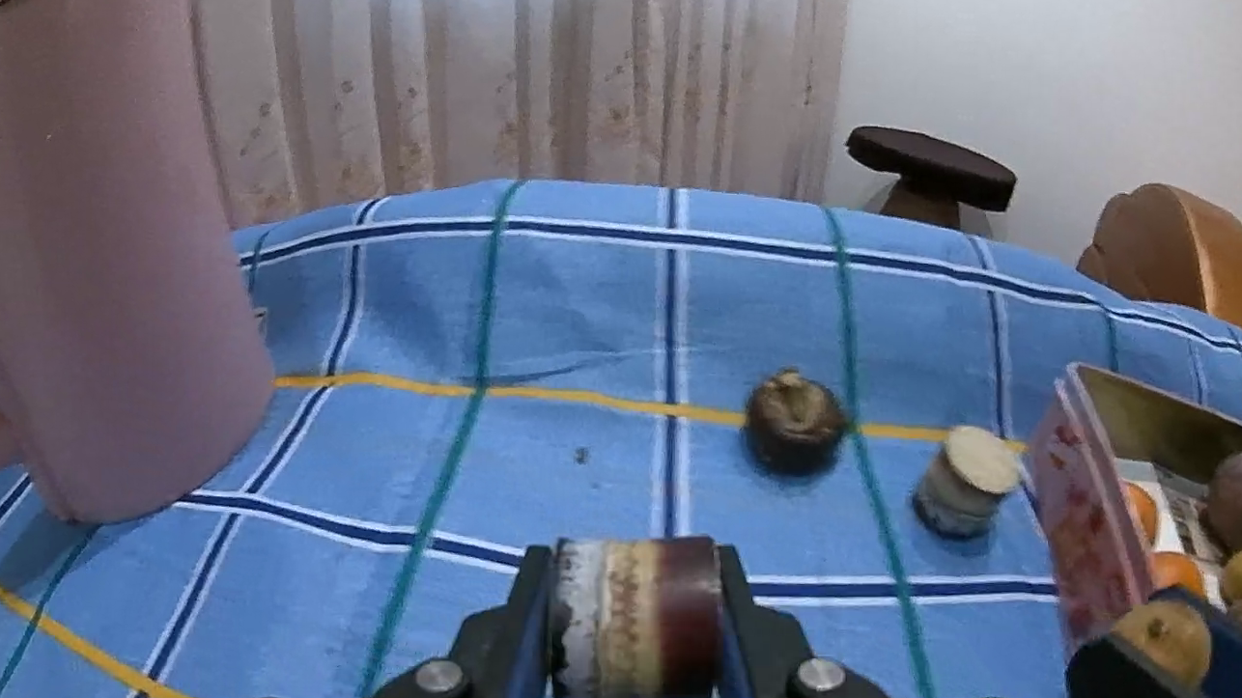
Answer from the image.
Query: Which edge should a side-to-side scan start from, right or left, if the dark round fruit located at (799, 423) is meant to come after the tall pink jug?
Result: left
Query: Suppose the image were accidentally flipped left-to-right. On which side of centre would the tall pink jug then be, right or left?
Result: right
